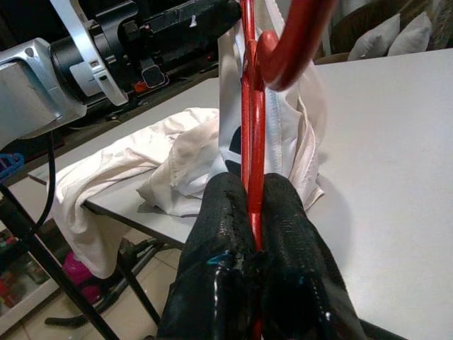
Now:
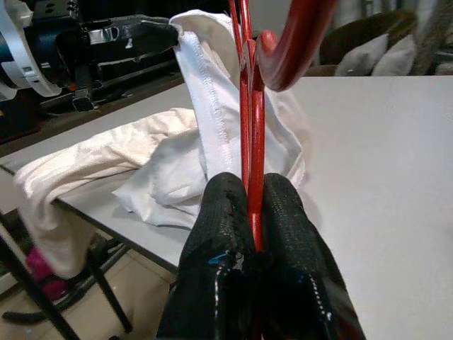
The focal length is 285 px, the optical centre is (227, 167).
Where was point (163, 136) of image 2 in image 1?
[180, 134]
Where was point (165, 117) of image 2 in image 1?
[181, 118]
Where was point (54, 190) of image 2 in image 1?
[82, 194]
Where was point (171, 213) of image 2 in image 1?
[193, 203]
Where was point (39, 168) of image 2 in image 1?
[68, 175]
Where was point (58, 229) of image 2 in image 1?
[88, 232]
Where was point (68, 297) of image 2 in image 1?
[103, 300]
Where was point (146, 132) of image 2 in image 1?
[163, 134]
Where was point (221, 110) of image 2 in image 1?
moved
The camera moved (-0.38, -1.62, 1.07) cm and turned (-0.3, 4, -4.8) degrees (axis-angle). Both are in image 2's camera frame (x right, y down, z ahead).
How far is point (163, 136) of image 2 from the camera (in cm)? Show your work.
Same point in image 1: (180, 134)
Lens distortion: small
With the camera's turn undone = (180, 134) rotated by (0.3, -4, 4.8) degrees = (162, 127)
Parallax in y = 127 - 136 = -9 px, too small to triangulate
Depth by eye ≈ 54.1 cm
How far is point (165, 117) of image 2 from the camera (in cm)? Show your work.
Same point in image 1: (181, 118)
Lens distortion: small
With the camera's turn undone = (181, 118) rotated by (0.3, -4, 4.8) degrees = (165, 111)
Parallax in y = 111 - 117 = -6 px, too small to triangulate
Depth by eye ≈ 62.3 cm
